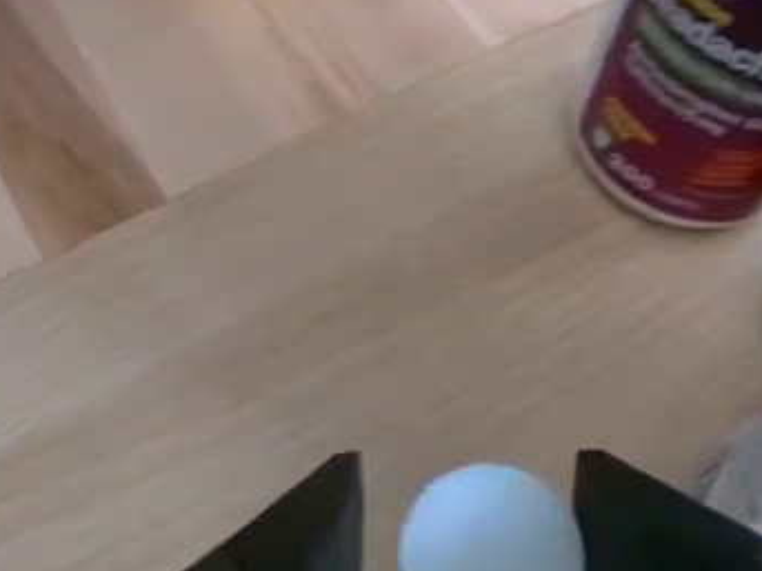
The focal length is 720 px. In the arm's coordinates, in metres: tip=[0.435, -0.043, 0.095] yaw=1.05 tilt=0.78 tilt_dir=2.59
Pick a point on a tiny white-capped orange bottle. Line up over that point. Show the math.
Tiny white-capped orange bottle: at (489, 561)
Going straight down, the gripper lands at: (481, 479)
Offset right in the image ~ -0.001 m
Offset up in the image ~ -0.013 m
Image right, in the arm's axes = (cos(yaw), sin(yaw)) = (cos(1.05), sin(1.05)) = (0.498, 0.867)
Image up, in the arm's axes = (-sin(yaw), cos(yaw)) = (-0.867, 0.498)
Move = offset right * image right + offset up * image up = -0.001 * (0.498, 0.867) + (-0.013) * (-0.867, 0.498) = (0.011, -0.007) m
New position = tip + move = (0.435, -0.043) + (0.011, -0.007) = (0.446, -0.050) m
Distance to move = sqrt(0.011**2 + (-0.007)**2) = 0.013 m
Lined up before the move (within 0.02 m)? 0.013 < 0.02, so yes
